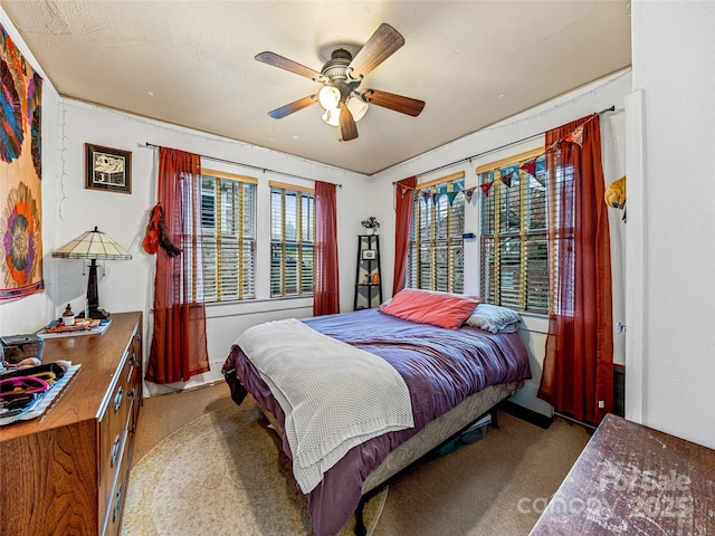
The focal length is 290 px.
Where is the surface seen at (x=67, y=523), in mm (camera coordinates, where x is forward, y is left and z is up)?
(809, 819, -721)

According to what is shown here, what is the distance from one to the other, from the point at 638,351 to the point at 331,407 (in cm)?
110

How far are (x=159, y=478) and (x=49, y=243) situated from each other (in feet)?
6.22

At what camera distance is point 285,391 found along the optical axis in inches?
57.6

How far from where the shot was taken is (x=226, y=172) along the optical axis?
3078 millimetres

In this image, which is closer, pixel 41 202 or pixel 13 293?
pixel 13 293

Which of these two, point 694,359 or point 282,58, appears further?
point 282,58

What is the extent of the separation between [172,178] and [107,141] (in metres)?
0.54

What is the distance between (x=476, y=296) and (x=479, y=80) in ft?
6.05

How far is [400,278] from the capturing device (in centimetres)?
362

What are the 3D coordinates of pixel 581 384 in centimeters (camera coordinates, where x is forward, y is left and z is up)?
(213, -167, -87)

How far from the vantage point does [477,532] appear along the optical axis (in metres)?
1.38

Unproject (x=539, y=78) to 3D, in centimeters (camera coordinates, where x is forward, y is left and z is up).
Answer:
(207, -131, 137)

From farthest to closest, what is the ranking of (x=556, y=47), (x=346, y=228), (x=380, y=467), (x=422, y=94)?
(x=346, y=228)
(x=422, y=94)
(x=556, y=47)
(x=380, y=467)

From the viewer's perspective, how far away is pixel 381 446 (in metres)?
1.29

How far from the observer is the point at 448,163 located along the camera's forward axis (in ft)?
10.4

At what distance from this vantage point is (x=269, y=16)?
1.54 metres

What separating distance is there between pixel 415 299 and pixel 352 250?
144 centimetres

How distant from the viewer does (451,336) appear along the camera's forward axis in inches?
85.4

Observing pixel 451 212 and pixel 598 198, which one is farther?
pixel 451 212

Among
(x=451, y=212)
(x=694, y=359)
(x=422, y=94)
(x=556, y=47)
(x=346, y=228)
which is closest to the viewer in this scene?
(x=694, y=359)

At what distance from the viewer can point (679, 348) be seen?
0.75 m

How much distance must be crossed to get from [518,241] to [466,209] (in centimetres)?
64
